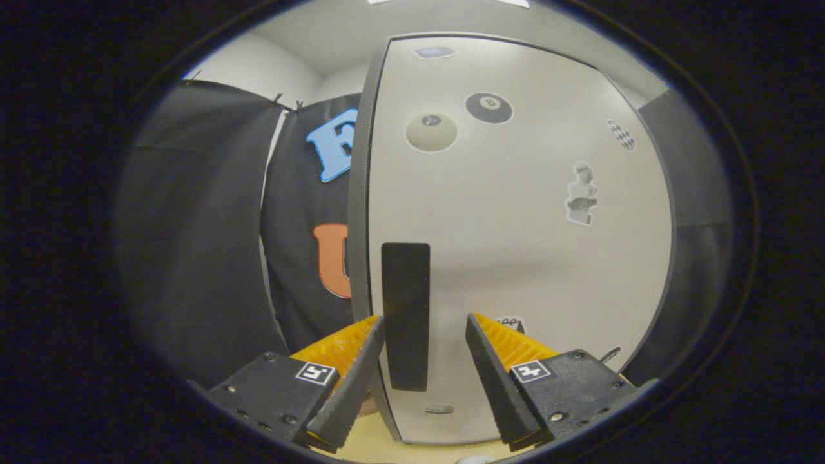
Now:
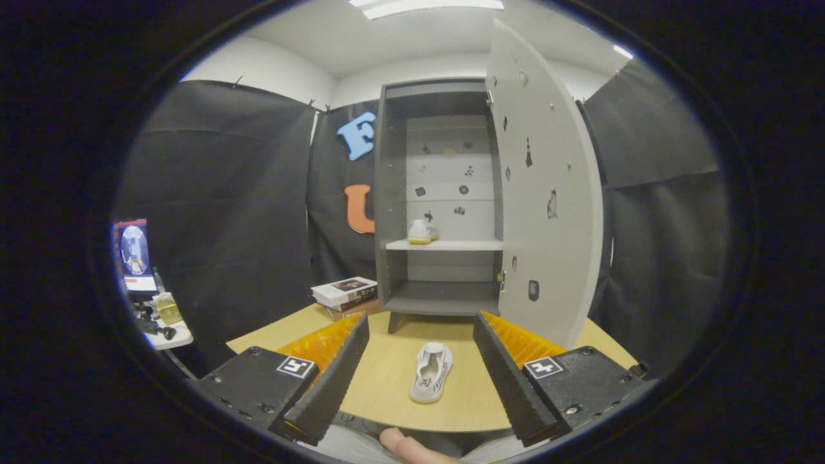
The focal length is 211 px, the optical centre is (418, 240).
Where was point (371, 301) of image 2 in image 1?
hidden
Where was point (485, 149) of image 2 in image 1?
hidden
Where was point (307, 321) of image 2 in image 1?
hidden
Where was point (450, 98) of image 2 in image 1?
hidden
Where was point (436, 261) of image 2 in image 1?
hidden
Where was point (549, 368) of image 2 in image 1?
on the gripper
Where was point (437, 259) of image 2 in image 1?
hidden
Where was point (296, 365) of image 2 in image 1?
on the gripper
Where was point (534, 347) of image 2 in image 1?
on the gripper
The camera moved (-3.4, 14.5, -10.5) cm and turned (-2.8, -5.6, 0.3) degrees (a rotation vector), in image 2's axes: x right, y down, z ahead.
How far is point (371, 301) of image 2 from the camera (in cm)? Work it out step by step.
In image 1: hidden, so can't triangulate
Depth ≈ 77.1 cm
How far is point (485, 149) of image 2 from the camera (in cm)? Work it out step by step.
In image 1: hidden, so can't triangulate
Depth ≈ 75.0 cm
